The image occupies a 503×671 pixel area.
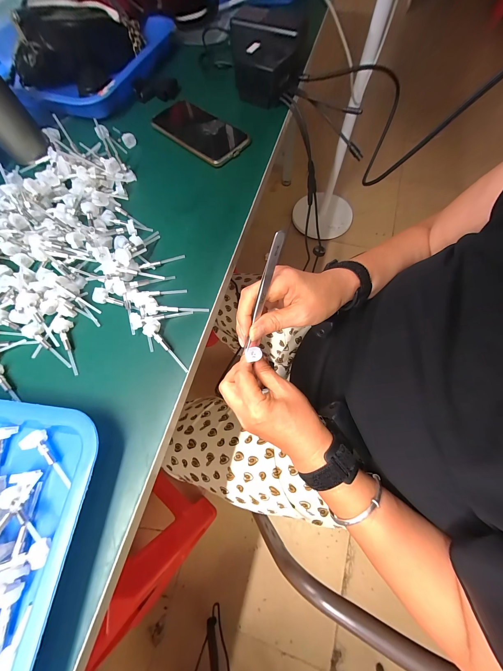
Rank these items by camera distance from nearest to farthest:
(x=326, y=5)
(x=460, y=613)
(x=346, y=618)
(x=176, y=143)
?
(x=460, y=613) → (x=346, y=618) → (x=176, y=143) → (x=326, y=5)

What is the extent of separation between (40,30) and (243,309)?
557mm

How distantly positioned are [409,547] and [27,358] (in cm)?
43.4

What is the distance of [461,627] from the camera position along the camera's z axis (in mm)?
198

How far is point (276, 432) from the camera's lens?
0.238 m

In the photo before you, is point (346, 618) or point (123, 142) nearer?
point (346, 618)

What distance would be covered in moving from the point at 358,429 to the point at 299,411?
9.6 centimetres

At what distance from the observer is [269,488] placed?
0.398m

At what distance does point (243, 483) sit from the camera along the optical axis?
0.409m

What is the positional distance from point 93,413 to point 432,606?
13.86 inches

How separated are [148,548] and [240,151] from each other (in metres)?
0.838

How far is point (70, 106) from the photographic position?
0.387m

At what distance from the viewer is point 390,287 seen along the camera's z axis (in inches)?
11.93

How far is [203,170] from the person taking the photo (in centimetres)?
35.8

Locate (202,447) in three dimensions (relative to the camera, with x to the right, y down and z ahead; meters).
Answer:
(-0.091, 0.208, 0.444)

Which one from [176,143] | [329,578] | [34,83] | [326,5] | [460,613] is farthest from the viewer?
[329,578]

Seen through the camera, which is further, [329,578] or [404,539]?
[329,578]

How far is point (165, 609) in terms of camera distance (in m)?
0.762

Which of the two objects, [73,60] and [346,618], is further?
[73,60]

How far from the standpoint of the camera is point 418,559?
214 millimetres

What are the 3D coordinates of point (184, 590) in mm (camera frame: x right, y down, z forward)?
(-215, 822, 770)

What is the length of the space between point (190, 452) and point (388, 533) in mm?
336

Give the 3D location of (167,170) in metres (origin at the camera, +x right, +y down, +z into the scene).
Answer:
(-0.128, -0.253, 0.365)
